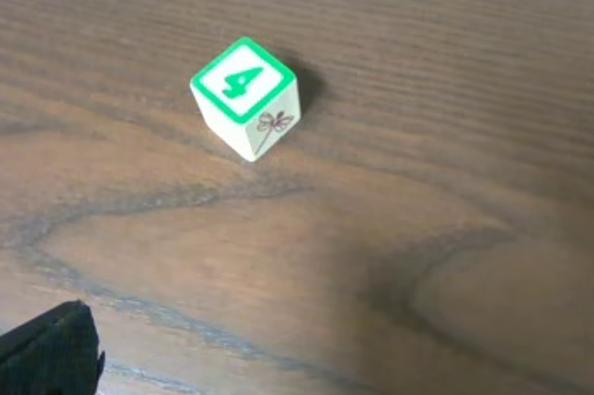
**Question:** Distance of the block at pixel column 244, row 87 from the gripper fingertips? Report lengths in millimetres.
**Answer:** 124 mm.

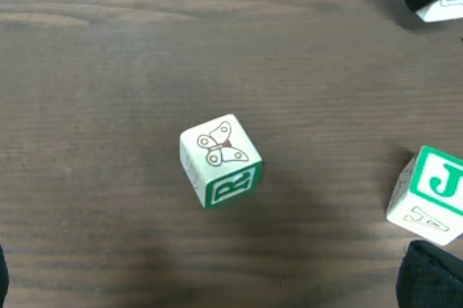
**Question:** Distance of the block at pixel column 220, row 157 from the gripper fingertips? Report lengths in millimetres.
**Answer:** 105 mm.

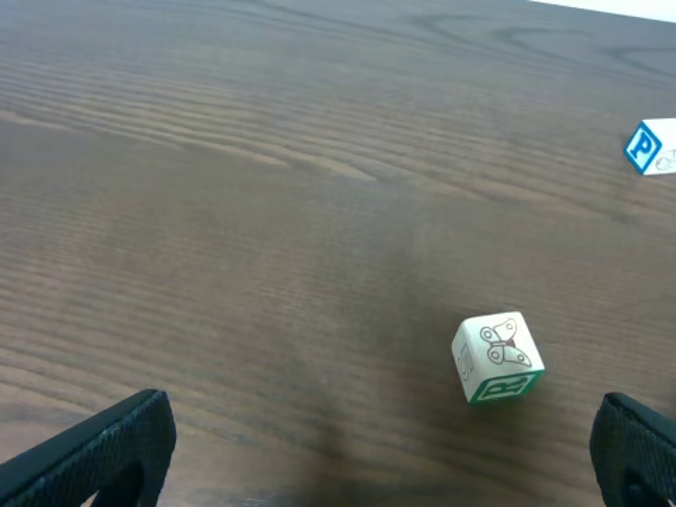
**Question:** Distance of the block at pixel column 493, row 345 from the gripper fingertips? Report lengths in millimetres.
**Answer:** 121 mm.

